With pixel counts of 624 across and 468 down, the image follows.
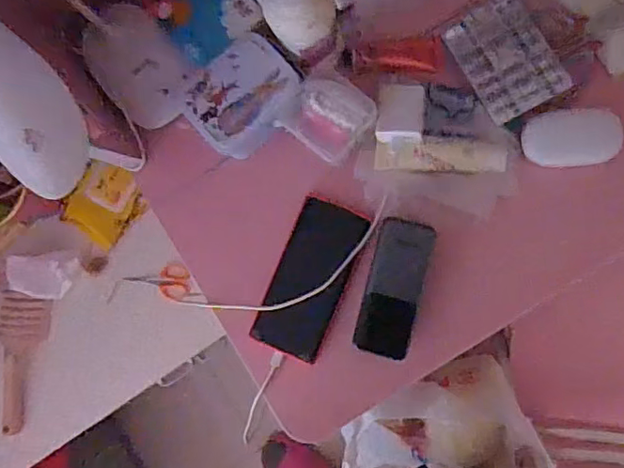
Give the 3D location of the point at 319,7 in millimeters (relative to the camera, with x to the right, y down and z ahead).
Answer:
(7, -187, 442)

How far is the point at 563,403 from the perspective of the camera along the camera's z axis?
2.639 ft

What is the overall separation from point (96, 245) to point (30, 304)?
13.6cm

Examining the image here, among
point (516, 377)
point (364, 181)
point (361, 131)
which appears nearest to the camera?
point (361, 131)

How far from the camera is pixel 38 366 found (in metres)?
0.894

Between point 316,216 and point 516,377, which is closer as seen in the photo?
point 316,216

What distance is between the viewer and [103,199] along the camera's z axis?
2.788ft

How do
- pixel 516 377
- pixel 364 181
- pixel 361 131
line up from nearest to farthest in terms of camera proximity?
pixel 361 131 → pixel 364 181 → pixel 516 377

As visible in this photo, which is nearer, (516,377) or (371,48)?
(371,48)

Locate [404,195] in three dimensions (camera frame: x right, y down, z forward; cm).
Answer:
(9.5, -3.9, 54.8)

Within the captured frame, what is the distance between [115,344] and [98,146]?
42.2cm

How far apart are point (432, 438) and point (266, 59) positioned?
54.8cm

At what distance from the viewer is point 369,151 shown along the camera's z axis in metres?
0.552

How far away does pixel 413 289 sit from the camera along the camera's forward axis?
515 millimetres

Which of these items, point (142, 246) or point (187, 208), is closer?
point (187, 208)

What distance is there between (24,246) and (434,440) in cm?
66.1

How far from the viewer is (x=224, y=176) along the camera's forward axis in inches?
22.79

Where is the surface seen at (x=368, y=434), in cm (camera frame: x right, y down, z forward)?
(8.5, 29.2, 80.8)

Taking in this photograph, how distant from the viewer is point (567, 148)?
516mm

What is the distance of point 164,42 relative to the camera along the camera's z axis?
1.834ft

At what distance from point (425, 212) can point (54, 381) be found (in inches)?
25.96

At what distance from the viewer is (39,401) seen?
0.896m

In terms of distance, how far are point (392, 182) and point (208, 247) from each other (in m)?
0.204
